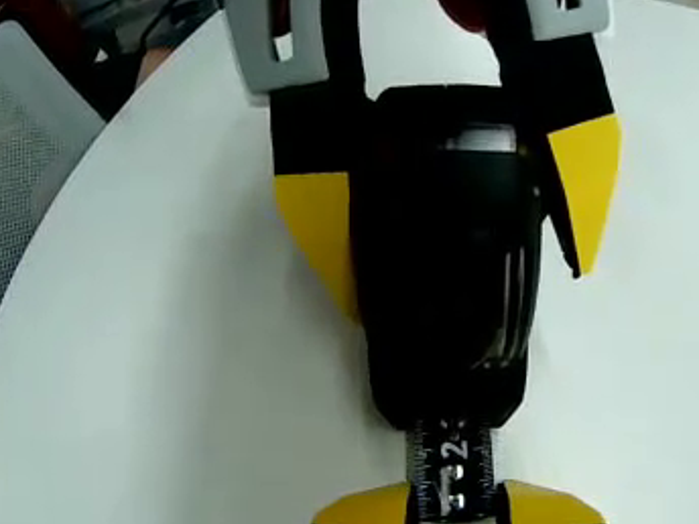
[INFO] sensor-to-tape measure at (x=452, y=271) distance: 8.9 centimetres
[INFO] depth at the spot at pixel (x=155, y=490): 13.7 centimetres
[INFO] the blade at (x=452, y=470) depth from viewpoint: 10.9 centimetres
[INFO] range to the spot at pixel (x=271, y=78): 10.4 centimetres
